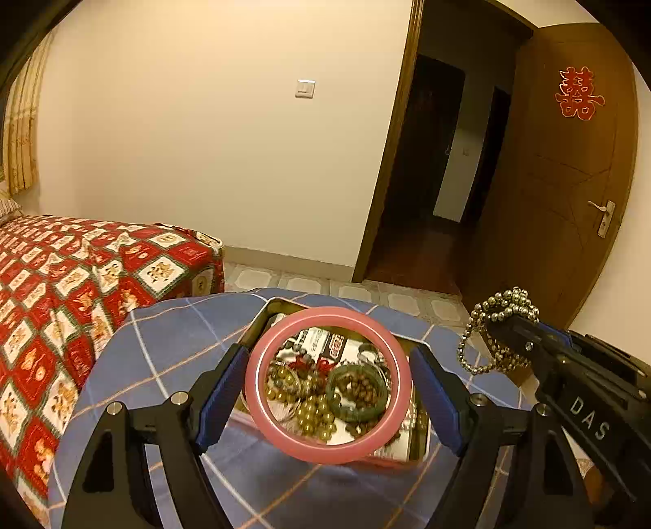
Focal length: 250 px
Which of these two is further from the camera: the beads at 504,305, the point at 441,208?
The point at 441,208 sits farther back.
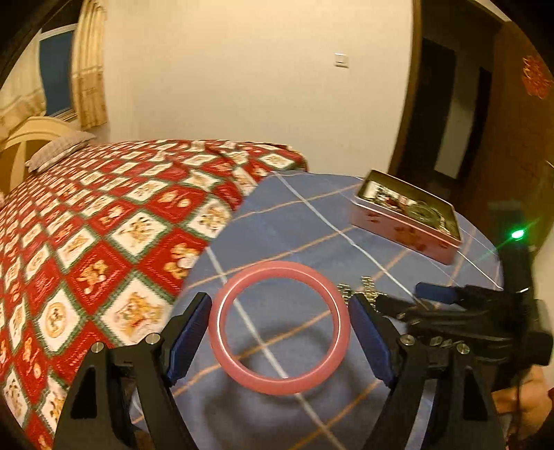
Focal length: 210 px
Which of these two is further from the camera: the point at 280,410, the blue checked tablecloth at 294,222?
The blue checked tablecloth at 294,222 sits farther back.
